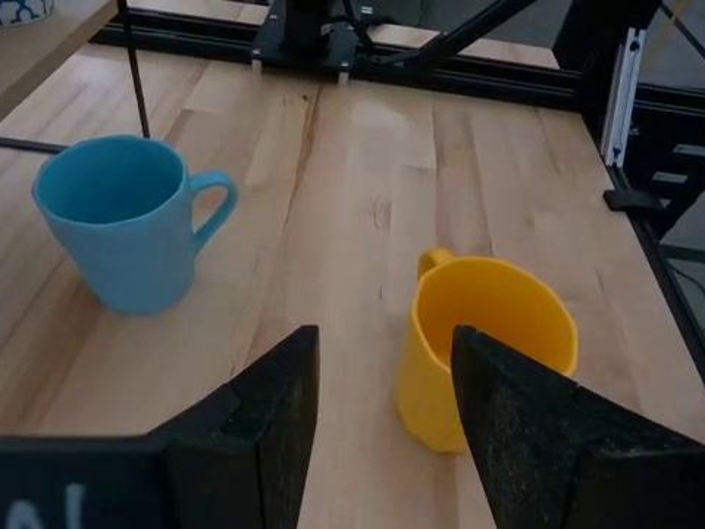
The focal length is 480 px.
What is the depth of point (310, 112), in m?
0.537
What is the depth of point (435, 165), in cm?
49.7
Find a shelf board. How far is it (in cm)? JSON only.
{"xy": [5, 59], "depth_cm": 27.1}
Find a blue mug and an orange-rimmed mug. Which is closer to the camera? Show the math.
Blue mug: pixel (116, 190), depth ≈ 33.3 cm
Orange-rimmed mug: pixel (475, 293), depth ≈ 28.8 cm
Comparison: 28.8 < 33.3
Answer: orange-rimmed mug
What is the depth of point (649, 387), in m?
0.348
